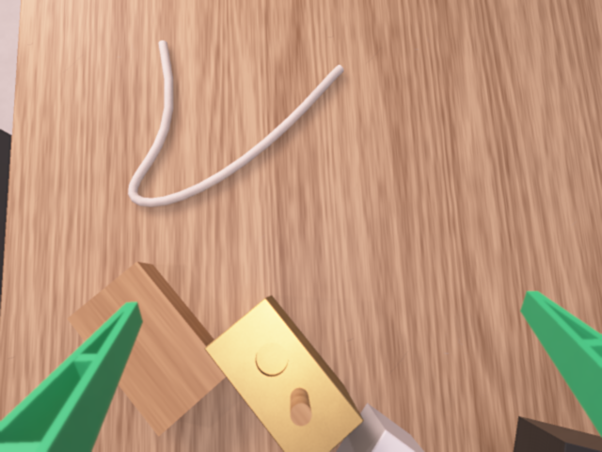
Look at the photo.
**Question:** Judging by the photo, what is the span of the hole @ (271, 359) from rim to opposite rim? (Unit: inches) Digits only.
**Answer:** 0.6

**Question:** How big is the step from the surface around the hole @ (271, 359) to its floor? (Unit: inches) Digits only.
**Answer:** 0.2

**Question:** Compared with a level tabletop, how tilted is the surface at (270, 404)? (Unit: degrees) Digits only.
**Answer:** 0

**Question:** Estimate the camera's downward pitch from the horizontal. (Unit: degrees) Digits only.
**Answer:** 81

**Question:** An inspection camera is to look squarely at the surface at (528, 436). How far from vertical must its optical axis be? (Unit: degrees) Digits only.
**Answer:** 90

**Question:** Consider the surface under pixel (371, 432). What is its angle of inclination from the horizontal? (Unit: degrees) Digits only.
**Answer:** 90

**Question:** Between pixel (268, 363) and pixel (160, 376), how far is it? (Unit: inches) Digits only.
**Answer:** 2.8

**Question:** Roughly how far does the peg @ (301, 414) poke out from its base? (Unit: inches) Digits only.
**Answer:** 1.0

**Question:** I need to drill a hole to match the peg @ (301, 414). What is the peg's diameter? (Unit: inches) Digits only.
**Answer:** 0.3

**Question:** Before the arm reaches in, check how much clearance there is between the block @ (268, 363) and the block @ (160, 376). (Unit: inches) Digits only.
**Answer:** 0.3

